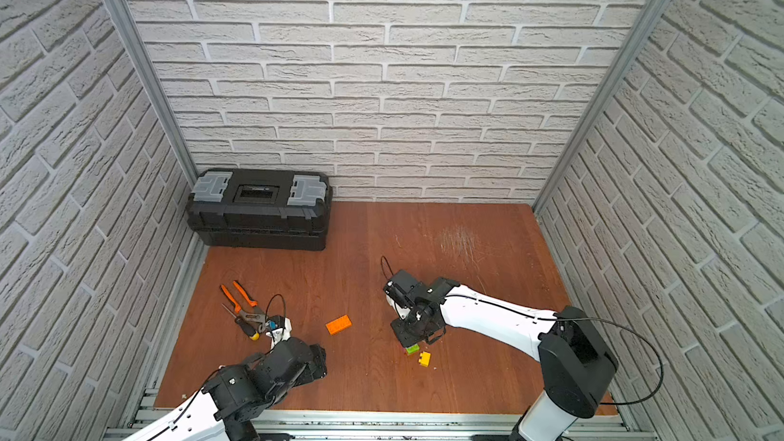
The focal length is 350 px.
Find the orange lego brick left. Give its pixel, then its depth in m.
(343, 322), 0.947 m
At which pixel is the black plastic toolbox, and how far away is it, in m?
(262, 208), 0.984 m
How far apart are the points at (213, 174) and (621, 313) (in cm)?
119.2
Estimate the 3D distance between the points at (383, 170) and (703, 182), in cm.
76.6
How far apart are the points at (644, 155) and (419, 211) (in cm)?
62.1
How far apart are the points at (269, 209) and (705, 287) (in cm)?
98.9
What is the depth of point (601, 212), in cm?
95.1
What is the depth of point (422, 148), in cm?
109.0
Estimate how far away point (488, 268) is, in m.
1.072
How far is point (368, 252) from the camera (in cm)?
110.8
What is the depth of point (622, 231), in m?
0.873
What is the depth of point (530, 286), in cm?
103.5
